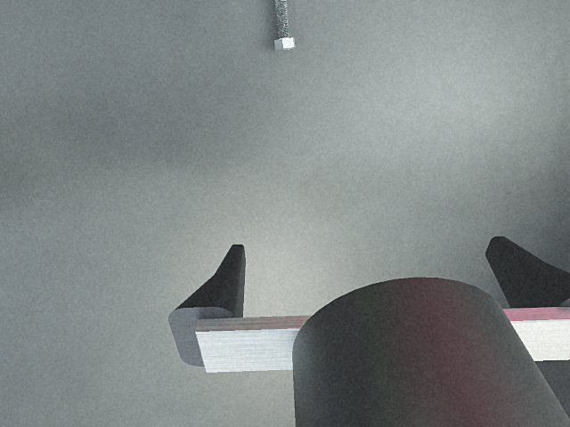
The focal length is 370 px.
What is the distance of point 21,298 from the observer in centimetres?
18.9

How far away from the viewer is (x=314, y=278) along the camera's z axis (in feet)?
0.82

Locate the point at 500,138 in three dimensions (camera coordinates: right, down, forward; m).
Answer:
(0.152, -0.053, 0.264)

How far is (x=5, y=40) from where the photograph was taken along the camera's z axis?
15.3 cm

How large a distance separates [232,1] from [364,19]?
0.07 metres

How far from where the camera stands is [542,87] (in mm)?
262

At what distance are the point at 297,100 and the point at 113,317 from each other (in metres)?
0.16

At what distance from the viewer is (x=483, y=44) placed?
0.23 meters

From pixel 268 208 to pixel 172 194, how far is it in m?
0.06

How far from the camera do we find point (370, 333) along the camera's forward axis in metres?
0.10

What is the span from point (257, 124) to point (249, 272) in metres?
0.09

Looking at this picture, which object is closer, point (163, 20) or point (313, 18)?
point (163, 20)

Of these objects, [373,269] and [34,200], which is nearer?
[34,200]

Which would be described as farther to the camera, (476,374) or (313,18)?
(313,18)

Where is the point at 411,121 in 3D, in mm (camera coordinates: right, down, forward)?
(79, -58, 234)

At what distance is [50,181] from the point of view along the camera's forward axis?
0.18 meters

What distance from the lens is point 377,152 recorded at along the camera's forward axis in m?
0.23
